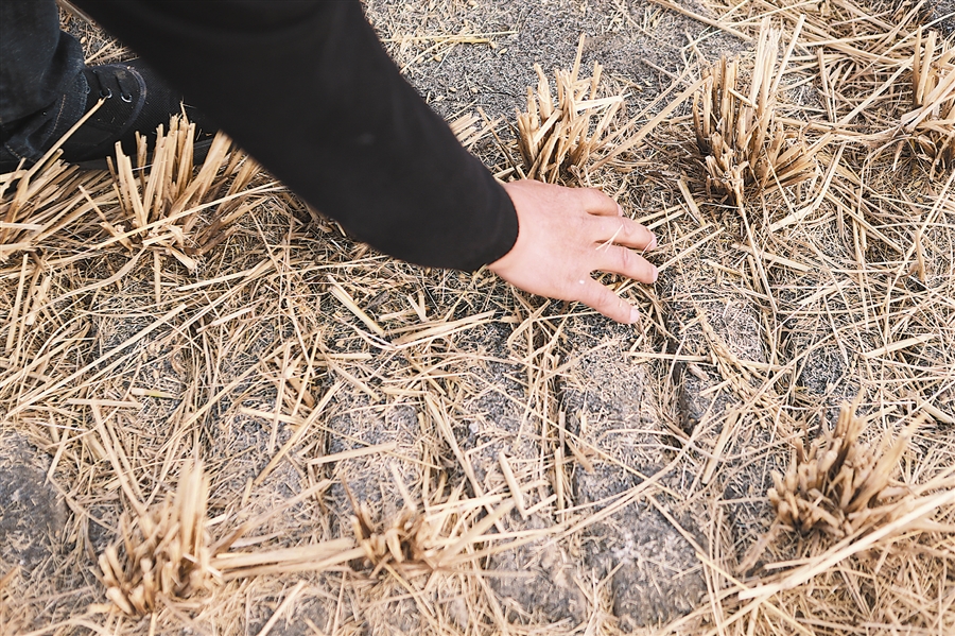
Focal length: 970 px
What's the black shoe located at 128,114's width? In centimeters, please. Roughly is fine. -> approximately 12 centimeters
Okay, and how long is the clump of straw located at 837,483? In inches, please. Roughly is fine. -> approximately 9 inches
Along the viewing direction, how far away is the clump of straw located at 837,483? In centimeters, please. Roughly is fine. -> approximately 95 centimeters
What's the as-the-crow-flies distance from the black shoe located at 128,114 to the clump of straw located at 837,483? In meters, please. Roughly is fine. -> approximately 0.94 meters
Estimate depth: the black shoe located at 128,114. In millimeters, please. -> approximately 1215 millimeters
